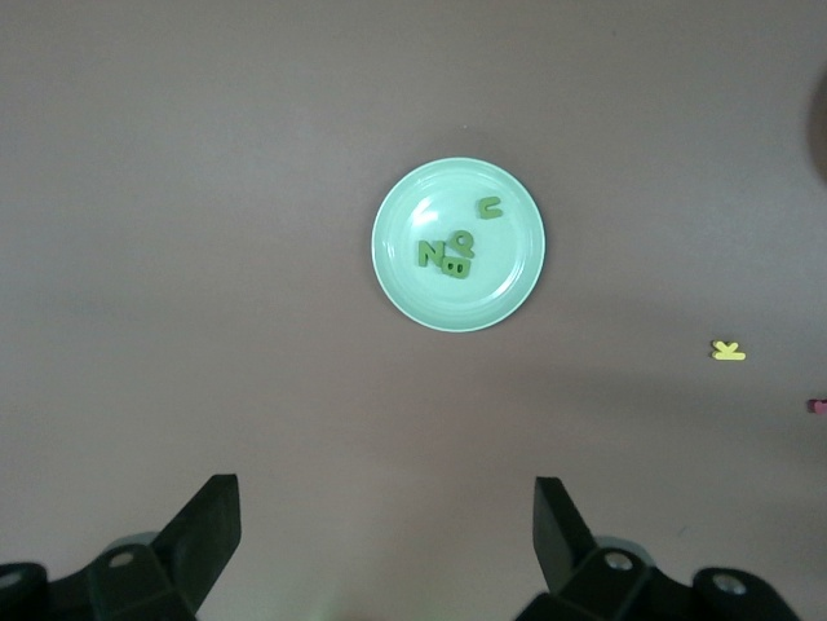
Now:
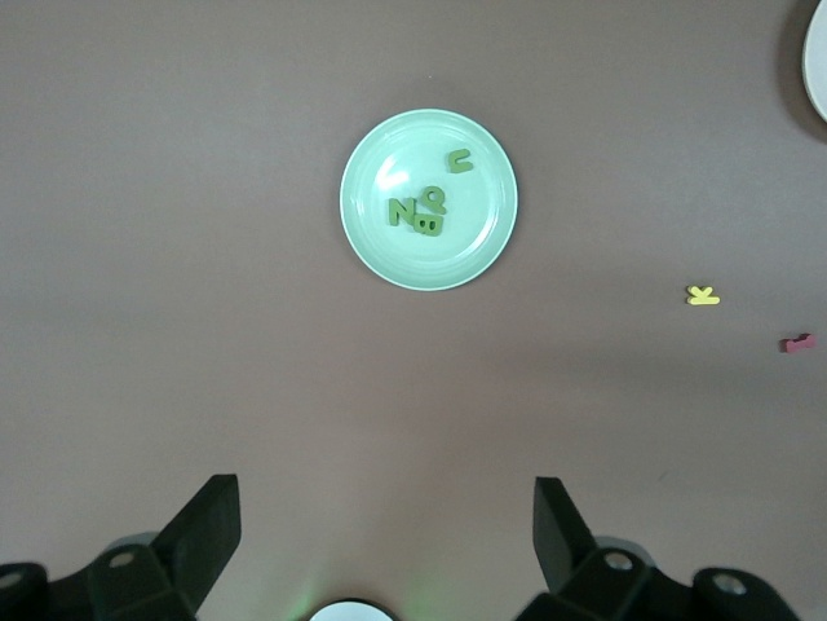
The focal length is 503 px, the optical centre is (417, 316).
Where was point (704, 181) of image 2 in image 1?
[732, 238]
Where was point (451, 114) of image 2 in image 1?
[484, 163]
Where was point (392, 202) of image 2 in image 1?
[422, 244]
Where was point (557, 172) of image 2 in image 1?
[585, 223]
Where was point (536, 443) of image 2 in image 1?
hidden
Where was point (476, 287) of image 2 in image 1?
[499, 331]
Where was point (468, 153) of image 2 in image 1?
[498, 200]
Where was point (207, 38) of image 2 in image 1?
[256, 82]
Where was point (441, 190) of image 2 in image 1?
[470, 235]
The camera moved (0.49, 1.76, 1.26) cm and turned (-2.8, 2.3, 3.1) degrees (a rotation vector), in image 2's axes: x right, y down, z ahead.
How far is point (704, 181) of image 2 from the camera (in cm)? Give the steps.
In image 1: (732, 238)
Lens distortion: small
Without the rotation = (732, 238) rotated by (2.8, -2.3, -3.1) degrees = (702, 199)
Parallax in y = 199 - 181 = 18 px
Pixels from centre = 199 - 316 = -117 px
Depth = (focal length × move down - pixels from centre × move ahead) / parallax = (503 × 1.76 - (-117) × 1.26) / 18 = (885.28 - (-147.42)) / 18 = 1032.7 / 18 = 57.4 cm
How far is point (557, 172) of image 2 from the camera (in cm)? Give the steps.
In image 1: (585, 223)
Lens distortion: small
Without the rotation = (585, 223) rotated by (2.8, -2.3, -3.1) degrees = (559, 190)
Parallax in y = 190 - 172 = 18 px
Pixels from centre = 190 - 316 = -126 px
Depth = (focal length × move down - pixels from centre × move ahead) / parallax = (503 × 1.76 - (-126) × 1.26) / 18 = (885.28 - (-158.76)) / 18 = 1044.04 / 18 = 58.0 cm
